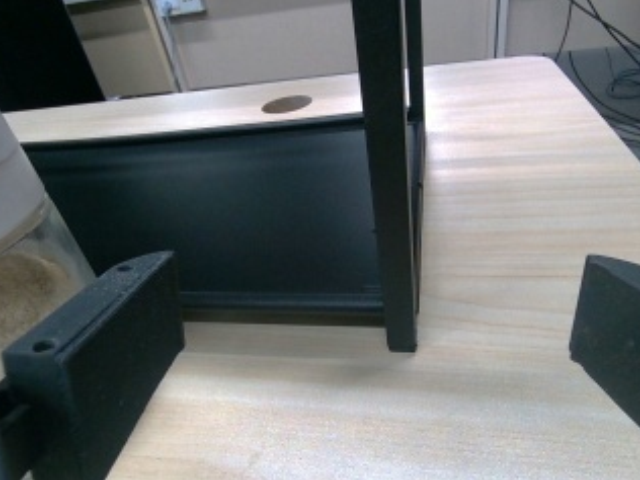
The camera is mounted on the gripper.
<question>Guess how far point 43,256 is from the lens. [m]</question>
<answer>0.083 m</answer>
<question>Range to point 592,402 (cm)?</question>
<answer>9.0 cm</answer>
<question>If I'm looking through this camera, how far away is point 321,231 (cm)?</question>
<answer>14.5 cm</answer>
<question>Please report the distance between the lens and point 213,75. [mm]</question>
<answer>1160 mm</answer>
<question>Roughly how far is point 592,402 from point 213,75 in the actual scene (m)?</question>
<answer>1.213 m</answer>
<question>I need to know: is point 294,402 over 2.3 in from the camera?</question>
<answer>yes</answer>
